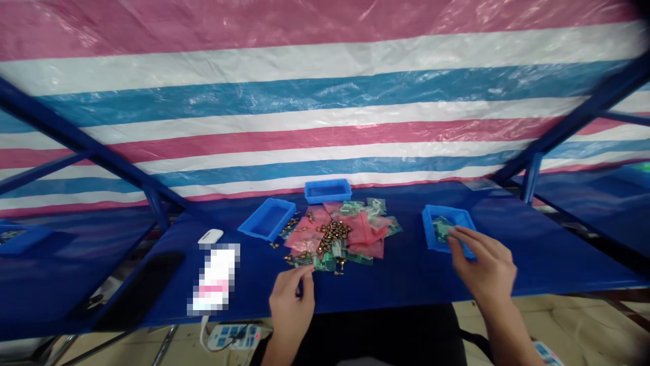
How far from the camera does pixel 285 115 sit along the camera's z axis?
380mm

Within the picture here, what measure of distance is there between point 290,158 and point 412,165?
15.23 inches

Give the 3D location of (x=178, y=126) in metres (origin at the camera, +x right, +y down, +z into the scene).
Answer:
(-0.355, -0.184, 0.389)

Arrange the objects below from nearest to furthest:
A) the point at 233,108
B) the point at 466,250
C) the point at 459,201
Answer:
the point at 466,250, the point at 233,108, the point at 459,201

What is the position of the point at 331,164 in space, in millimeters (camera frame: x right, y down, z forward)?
(24, -86, 524)

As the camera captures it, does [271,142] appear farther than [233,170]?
No

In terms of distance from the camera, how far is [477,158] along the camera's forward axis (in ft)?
1.67

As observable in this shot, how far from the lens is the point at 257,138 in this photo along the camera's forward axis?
433mm

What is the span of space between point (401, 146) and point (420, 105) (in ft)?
0.44

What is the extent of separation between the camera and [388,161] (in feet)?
1.69

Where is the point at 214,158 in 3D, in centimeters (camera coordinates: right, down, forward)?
(-32.2, -10.1, 46.7)

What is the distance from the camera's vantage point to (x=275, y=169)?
0.51 metres

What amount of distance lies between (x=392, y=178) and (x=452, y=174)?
208 mm

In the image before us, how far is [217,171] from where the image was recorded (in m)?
0.50

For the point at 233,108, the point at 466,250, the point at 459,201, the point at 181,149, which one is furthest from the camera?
the point at 459,201

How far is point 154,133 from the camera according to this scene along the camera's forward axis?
0.40 metres

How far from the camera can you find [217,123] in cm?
38.7

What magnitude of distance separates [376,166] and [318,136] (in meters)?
0.23

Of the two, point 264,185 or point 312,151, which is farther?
point 264,185

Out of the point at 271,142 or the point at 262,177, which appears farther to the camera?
the point at 262,177

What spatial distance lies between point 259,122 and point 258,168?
18.3cm

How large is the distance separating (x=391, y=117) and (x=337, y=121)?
140 mm

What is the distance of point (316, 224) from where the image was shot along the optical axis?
17.76 inches
